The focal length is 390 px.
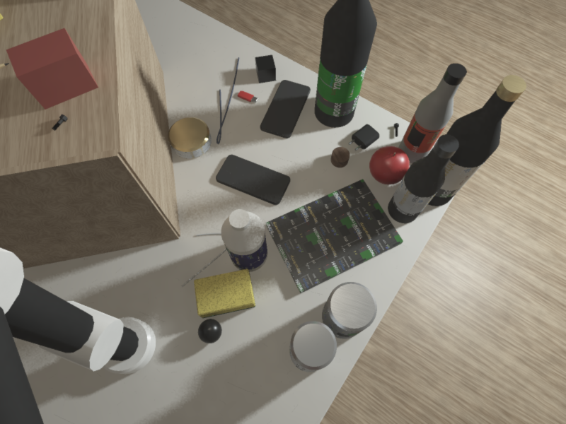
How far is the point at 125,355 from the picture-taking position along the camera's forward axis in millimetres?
604

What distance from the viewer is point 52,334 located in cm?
40.9

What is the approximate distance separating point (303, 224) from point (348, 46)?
1.042 ft

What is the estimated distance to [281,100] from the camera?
2.833ft

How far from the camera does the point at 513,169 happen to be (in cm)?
166.4

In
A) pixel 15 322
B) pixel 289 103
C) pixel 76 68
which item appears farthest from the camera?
pixel 289 103

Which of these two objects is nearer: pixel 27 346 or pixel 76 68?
pixel 76 68

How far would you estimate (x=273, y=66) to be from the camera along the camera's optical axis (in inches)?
33.92

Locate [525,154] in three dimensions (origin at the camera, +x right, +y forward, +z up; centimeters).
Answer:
(105.1, 169.5, 25.0)

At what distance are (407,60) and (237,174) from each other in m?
1.481

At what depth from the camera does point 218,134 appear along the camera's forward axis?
83.4 centimetres

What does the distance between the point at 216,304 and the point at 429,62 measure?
1.739 metres

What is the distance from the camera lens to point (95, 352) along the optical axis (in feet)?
1.579

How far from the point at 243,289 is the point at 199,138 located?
1.060 ft

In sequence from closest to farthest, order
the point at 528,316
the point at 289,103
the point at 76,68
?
the point at 76,68 → the point at 289,103 → the point at 528,316

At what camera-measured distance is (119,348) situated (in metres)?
0.567

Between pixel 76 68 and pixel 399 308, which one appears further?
pixel 399 308

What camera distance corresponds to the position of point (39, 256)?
2.253 ft

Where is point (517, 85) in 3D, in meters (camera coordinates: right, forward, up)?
(0.304, 0.506, 0.164)

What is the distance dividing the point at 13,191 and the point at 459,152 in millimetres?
630

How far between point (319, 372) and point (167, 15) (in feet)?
2.965

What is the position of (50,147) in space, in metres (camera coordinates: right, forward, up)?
(-0.283, 0.476, 0.079)
